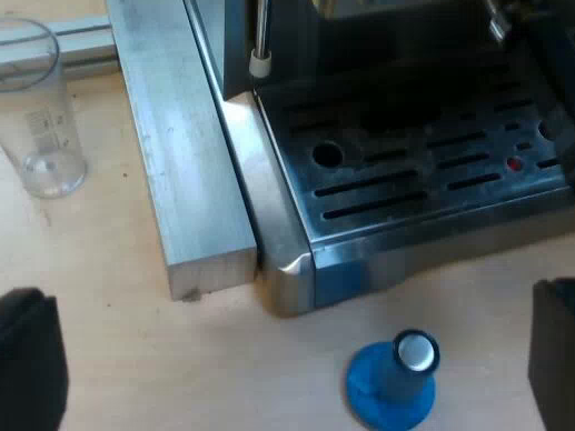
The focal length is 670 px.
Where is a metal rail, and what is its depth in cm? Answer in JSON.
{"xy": [162, 120], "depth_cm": 41.6}
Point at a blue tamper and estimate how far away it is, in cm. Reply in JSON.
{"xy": [390, 383], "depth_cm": 35.1}
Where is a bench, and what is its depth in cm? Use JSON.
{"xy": [91, 263], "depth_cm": 41.9}
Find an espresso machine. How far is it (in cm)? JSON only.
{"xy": [425, 164], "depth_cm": 41.0}
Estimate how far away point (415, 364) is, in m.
0.332
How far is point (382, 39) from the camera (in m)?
0.420
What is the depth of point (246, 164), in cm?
40.3
